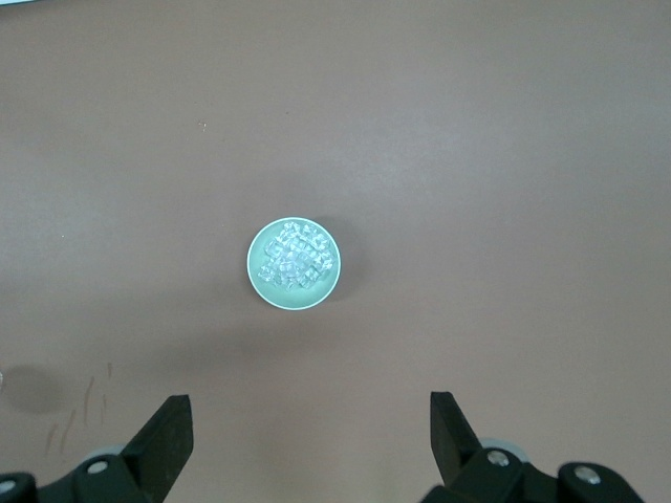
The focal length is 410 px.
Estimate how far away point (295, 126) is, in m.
0.615
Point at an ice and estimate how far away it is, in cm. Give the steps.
Position in the image: (297, 261)
Edges: (264, 249), (332, 265)
Size in the image = √((332 - 264)² + (265 - 249)²) = 70 px
Actual size ≈ 10.5 cm
Distance from the camera = focal length × actual size / size in the image = 410 × 10.5 / 70 = 61.5 cm
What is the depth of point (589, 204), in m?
0.626
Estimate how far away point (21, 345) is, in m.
0.650
